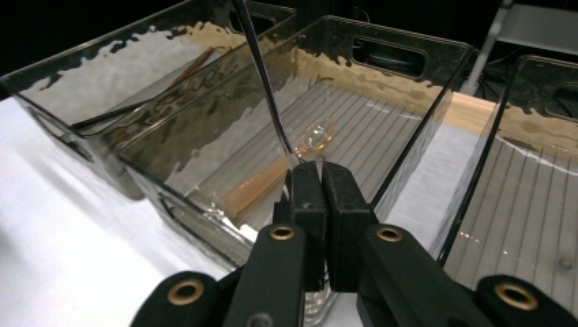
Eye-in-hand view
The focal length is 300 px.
Q1. Find the distance between the wooden-handled spoon near (316,136) and the camera. Report lengths in millimetres. Answer in JSON.
A1. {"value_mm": 294}

Q2. Find the distance between point (315,61) and the camera. Report lengths in millimetres. Answer in JSON.
A2. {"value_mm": 343}

Q3. Find the distance between point (535,228) and the camera. Report lengths in millimetres. Answer in JSON.
A3. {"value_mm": 214}

Q4. Find the distance between point (210,76) and the camera. Report lengths in millimetres. Answer in JSON.
A4. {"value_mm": 264}

Q5. Find the distance between point (495,18) and the camera. Report lengths in millimetres. Answer in JSON.
A5. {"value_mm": 1197}

